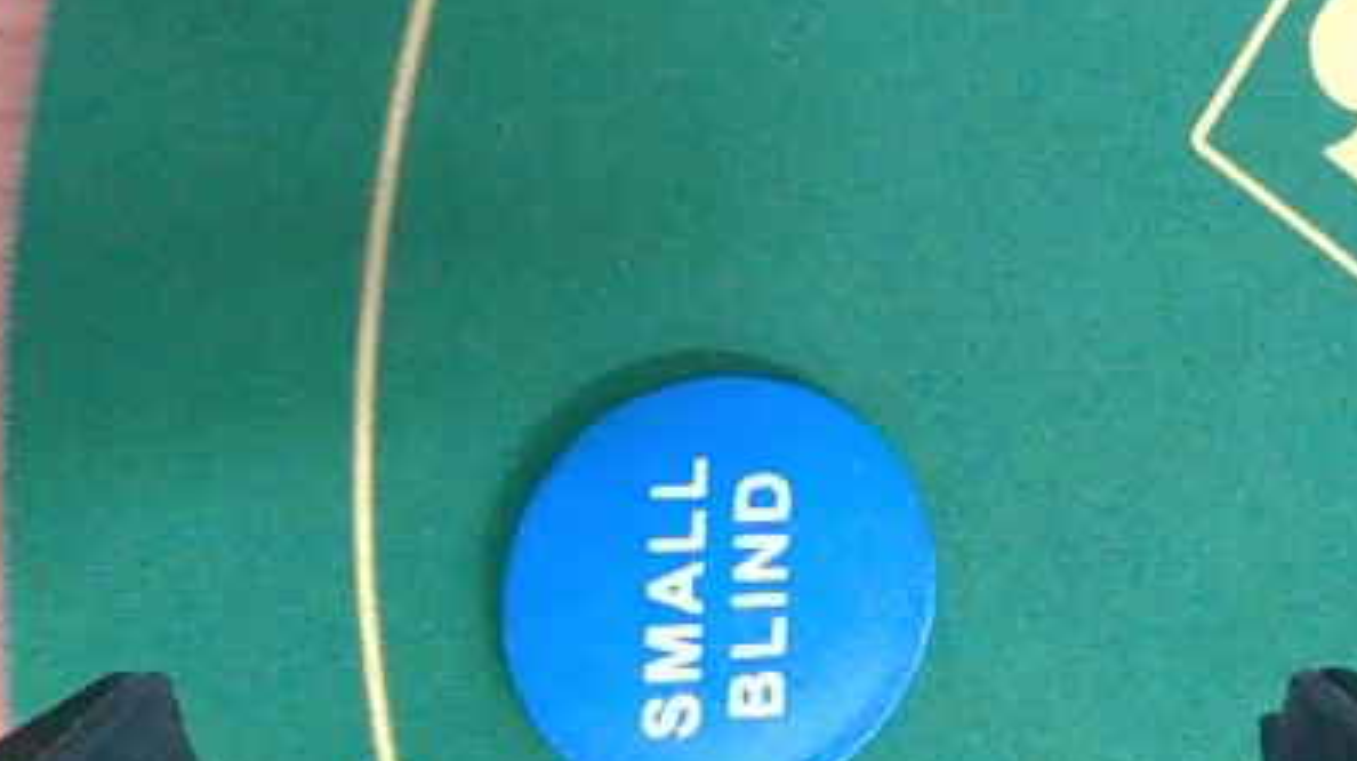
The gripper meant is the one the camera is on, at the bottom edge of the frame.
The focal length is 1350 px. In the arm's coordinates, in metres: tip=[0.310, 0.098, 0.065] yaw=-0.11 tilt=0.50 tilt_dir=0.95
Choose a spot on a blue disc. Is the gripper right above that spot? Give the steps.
Blue disc: pixel (721, 584)
Spot straight below the gripper: (604, 587)
Error right in the image ≈ 0.013 m
Error up in the image ≈ -0.001 m
Image right, in the arm's axes = (cos(yaw), sin(yaw)) = (cos(-0.11), sin(-0.11)) = (0.994, -0.110)
Image up, in the arm's axes = (-sin(yaw), cos(yaw)) = (0.110, 0.994)
Move = error right * image right + error up * image up = 0.013 * (0.994, -0.110) + (-0.001) * (0.110, 0.994) = (0.013, -0.002) m
Goal = tip + move = (0.310, 0.098) + (0.013, -0.002) = (0.323, 0.096) m
Distance to move = sqrt(0.013^2 + (-0.002)^2) = 0.013 m
Lined up (within 0.02 m)? 0.013 < 0.02, so yes
